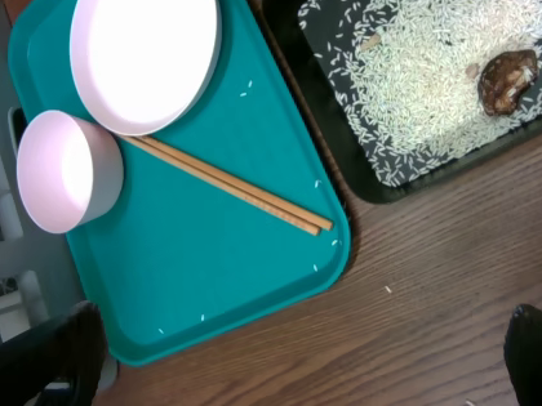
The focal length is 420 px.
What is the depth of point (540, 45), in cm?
26.5
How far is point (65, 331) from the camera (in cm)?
8.0
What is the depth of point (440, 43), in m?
0.29
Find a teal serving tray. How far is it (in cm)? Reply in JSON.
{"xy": [194, 263], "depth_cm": 39.2}
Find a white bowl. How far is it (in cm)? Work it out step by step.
Position in the image: (70, 163)
Opposite edges: (70, 116), (70, 230)
Span in the image = 230 - 116 = 114 px
Real span ~ 11.2 cm
Depth = focal length * real span / span in the image = 420 * 11.2 / 114 = 41.3 cm
